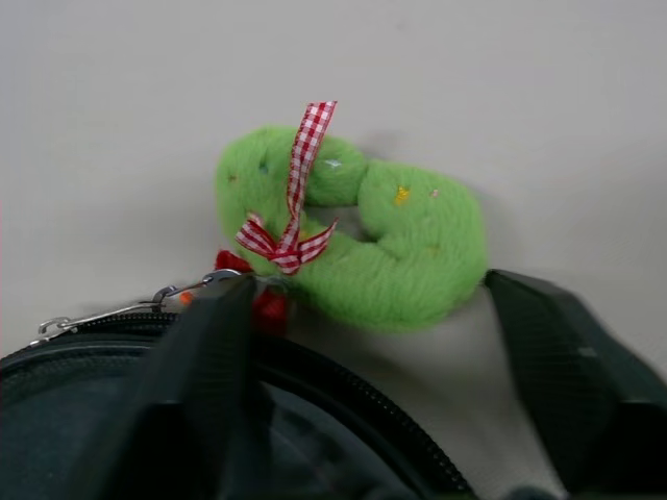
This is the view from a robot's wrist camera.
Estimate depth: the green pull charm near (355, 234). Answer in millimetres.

About 112 millimetres

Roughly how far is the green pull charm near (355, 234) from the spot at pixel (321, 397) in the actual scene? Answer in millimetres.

About 43 millimetres

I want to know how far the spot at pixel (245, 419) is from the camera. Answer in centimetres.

About 9.1 centimetres

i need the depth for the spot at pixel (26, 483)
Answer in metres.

About 0.103 metres

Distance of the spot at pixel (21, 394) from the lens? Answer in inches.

About 4.3 inches

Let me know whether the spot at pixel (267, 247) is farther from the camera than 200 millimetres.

No

